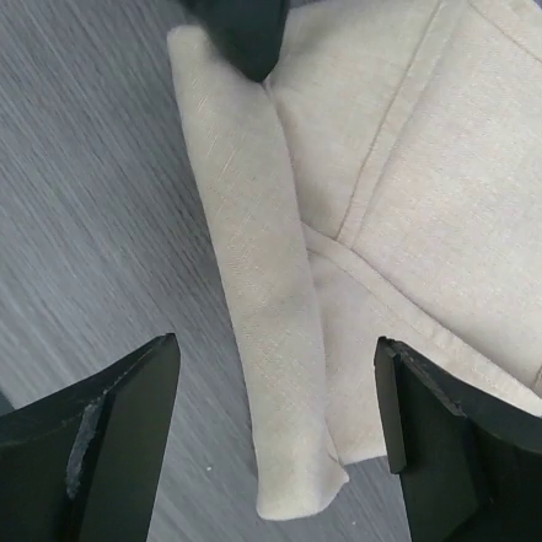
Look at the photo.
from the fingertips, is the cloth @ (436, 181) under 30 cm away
Yes.
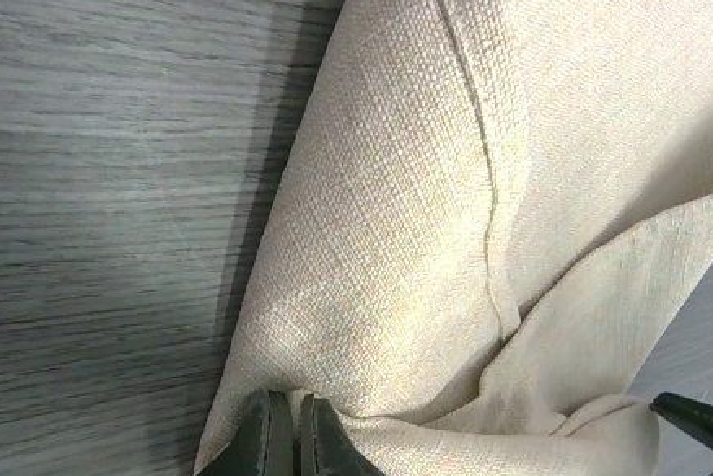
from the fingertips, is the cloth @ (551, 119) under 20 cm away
Yes.
